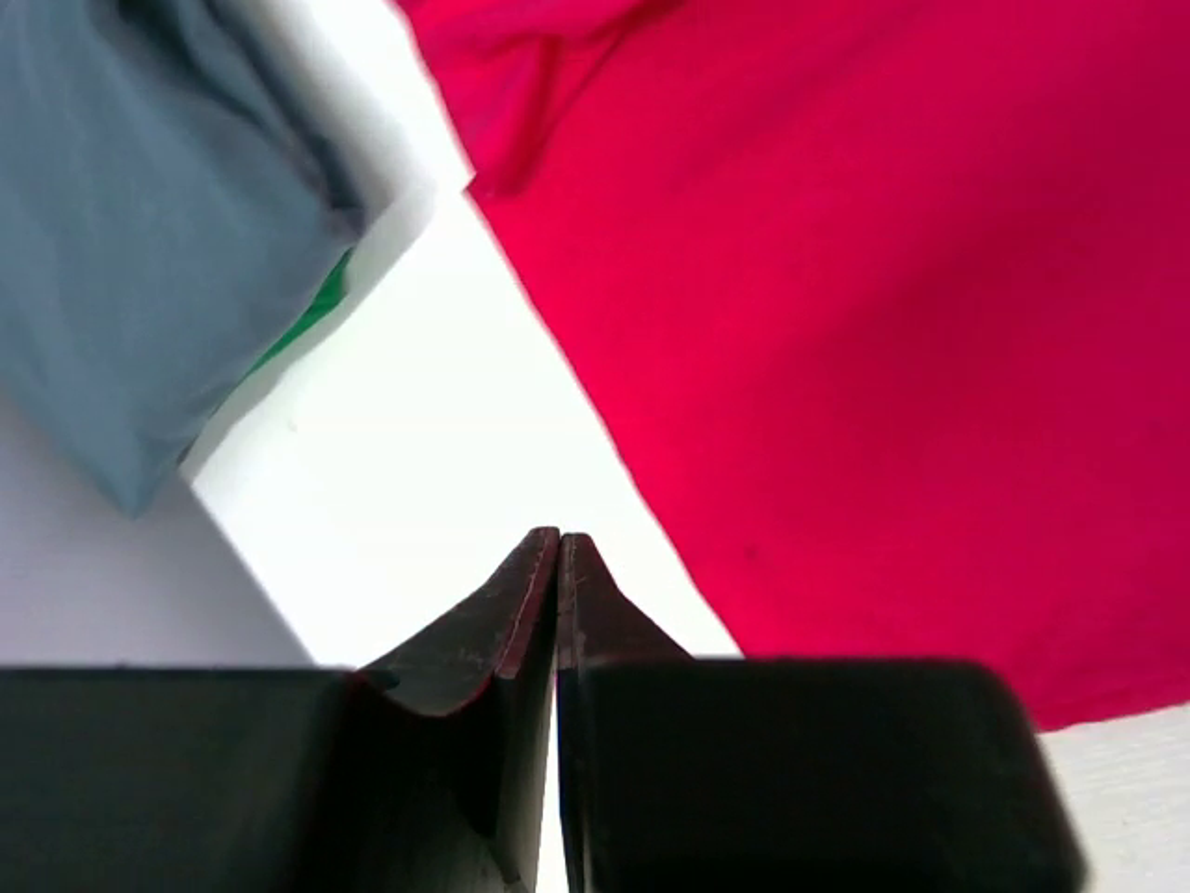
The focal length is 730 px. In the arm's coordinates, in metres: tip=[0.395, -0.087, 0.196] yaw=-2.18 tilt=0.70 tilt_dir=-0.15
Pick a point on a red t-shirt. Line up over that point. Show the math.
Red t-shirt: at (893, 317)
Spot straight below the gripper: (720, 397)
Error right in the image ≈ 0.064 m
Error up in the image ≈ 0.035 m
Image right, in the arm's axes = (cos(yaw), sin(yaw)) = (cos(-2.18), sin(-2.18)) = (-0.572, -0.820)
Image up, in the arm's axes = (-sin(yaw), cos(yaw)) = (0.820, -0.572)
Move = error right * image right + error up * image up = 0.064 * (-0.572, -0.820) + 0.035 * (0.820, -0.572) = (-0.008, -0.072) m
New position = tip + move = (0.395, -0.087) + (-0.008, -0.072) = (0.387, -0.159) m
Length of the move = sqrt((-0.008)^2 + (-0.072)^2) = 0.072 m
Lined up already (within 0.02 m)? 0.072 >= 0.02, so no
